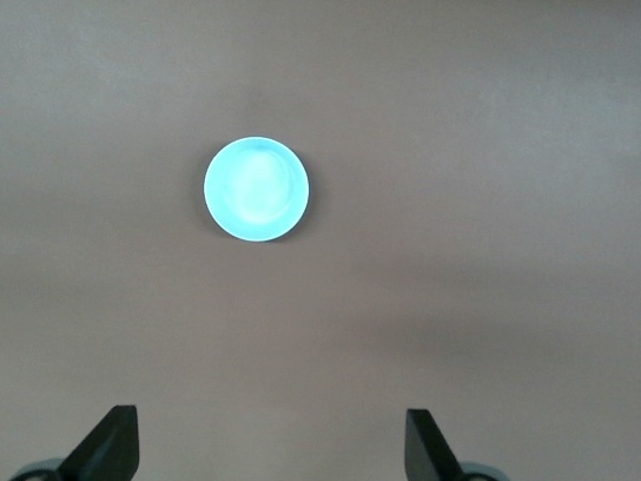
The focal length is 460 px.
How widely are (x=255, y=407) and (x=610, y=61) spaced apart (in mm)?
637

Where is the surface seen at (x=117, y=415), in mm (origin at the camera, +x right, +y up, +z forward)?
(-63, -54, 136)

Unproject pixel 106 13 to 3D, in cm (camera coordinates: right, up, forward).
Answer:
(-24.7, 26.1, 52.0)

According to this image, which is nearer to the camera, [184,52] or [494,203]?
[184,52]

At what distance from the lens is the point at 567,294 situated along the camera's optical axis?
62.3 centimetres

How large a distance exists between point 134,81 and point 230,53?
4.66 inches

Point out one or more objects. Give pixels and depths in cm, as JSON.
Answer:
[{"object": "blue bowl", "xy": [257, 190], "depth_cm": 56.5}]

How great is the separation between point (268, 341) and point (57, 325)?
282 mm

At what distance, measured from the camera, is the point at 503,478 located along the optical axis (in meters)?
0.68

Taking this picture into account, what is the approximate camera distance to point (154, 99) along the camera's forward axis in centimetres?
54.2

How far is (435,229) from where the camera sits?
0.59m

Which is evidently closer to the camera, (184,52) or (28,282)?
(184,52)

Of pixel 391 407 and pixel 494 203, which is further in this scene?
pixel 391 407

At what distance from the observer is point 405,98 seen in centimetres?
56.0

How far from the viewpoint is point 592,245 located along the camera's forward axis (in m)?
0.61

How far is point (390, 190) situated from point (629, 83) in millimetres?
319

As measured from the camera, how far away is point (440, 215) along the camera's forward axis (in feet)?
1.94

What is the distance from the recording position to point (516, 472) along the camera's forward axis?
67.4 cm
